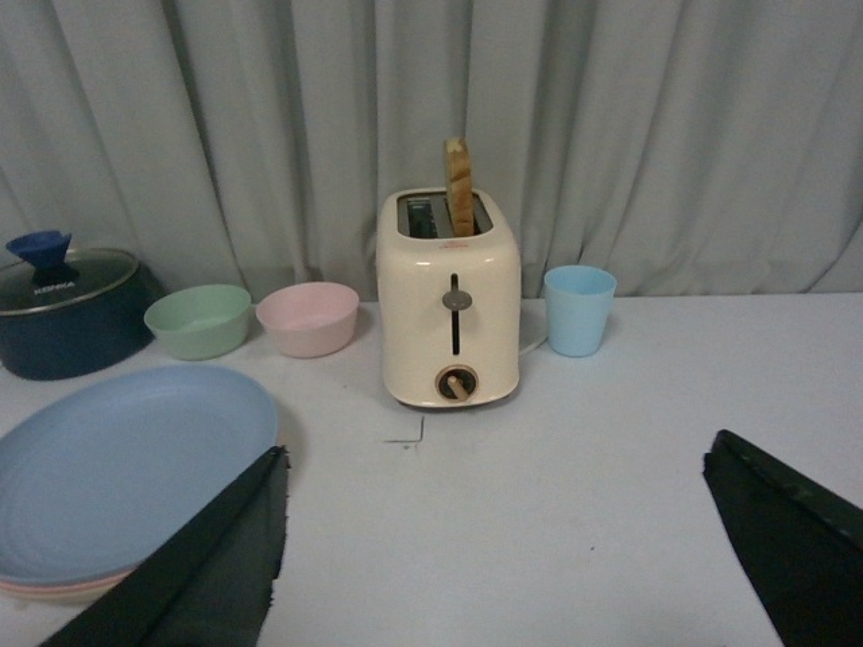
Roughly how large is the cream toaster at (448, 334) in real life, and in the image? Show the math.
Real size ≈ 20.8 cm
Opposite edges: (448, 205), (448, 407)
Size in the image = 407 − 205 = 202 px
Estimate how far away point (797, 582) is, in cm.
7.6
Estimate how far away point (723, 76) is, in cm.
56.3
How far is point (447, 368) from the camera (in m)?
0.480
